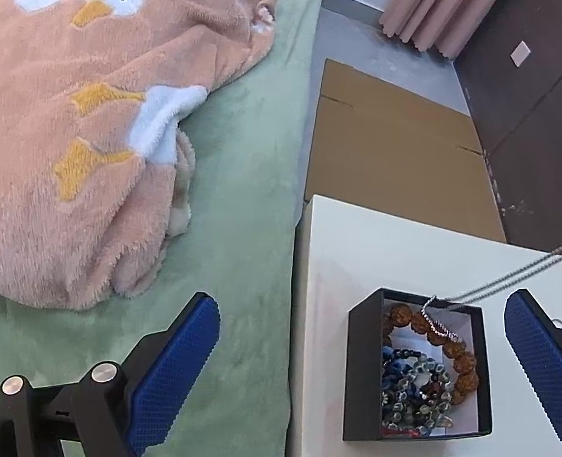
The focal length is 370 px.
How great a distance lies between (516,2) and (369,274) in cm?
158.4

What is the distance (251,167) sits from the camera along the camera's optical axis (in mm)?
381

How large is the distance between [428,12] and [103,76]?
1.564m

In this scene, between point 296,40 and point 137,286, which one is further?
point 296,40

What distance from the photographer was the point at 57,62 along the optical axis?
0.268m

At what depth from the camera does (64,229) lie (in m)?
0.229

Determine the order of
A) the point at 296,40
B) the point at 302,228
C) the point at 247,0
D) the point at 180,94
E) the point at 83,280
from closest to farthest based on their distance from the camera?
the point at 83,280 → the point at 180,94 → the point at 302,228 → the point at 247,0 → the point at 296,40

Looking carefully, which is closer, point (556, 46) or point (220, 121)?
point (220, 121)

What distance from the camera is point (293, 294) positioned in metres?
0.344

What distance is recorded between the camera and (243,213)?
351 millimetres

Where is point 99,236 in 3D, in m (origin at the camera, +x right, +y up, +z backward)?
(-0.131, -0.008, -0.243)

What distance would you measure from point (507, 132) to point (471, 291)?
3.561 ft

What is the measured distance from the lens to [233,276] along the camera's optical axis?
0.317 meters

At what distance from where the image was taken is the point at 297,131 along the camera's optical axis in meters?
0.441

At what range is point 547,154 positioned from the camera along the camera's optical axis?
3.073 feet

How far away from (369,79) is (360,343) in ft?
4.163

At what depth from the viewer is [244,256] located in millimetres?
330

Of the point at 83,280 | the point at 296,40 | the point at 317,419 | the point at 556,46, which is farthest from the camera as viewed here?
the point at 556,46

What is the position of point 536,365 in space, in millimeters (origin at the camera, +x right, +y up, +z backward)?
(67, -40, -80)

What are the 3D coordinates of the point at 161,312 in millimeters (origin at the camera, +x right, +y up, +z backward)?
(-97, -67, -283)

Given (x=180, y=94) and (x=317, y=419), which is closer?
(x=317, y=419)

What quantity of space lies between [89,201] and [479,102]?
1.572m

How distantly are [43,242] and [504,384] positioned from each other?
43.3 cm
